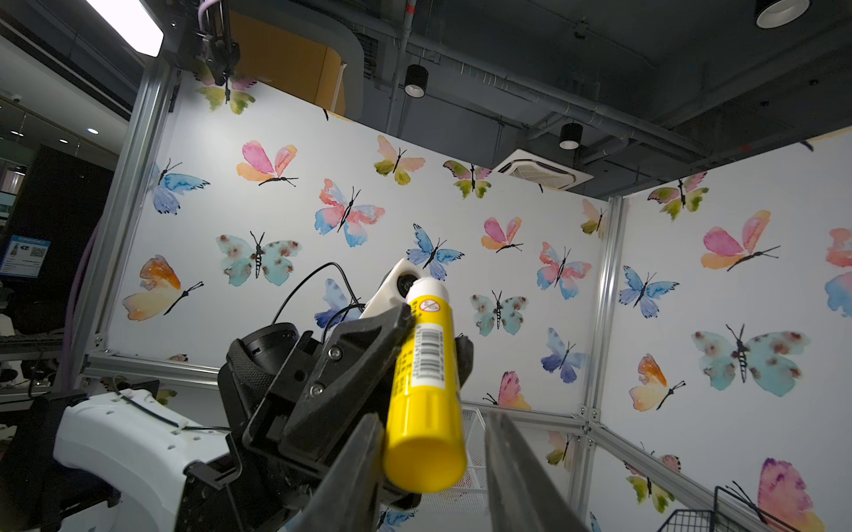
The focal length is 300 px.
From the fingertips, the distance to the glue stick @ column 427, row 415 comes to 0.9 centimetres.
